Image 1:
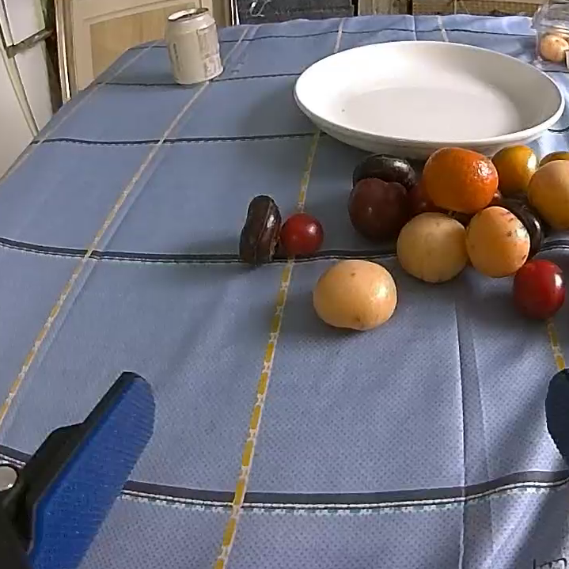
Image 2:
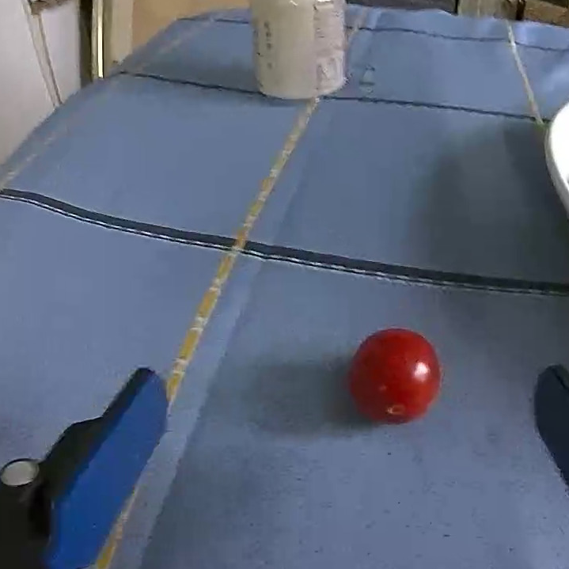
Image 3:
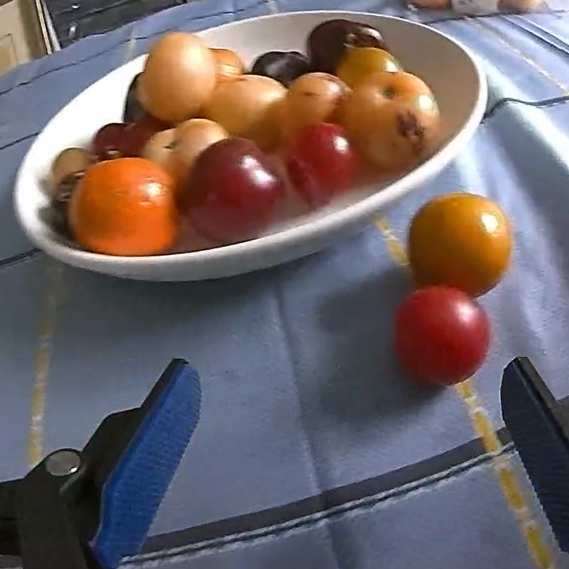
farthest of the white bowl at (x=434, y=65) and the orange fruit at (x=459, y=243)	the white bowl
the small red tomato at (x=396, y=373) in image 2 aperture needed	2.9cm
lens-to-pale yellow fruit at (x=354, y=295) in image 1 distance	25.2cm
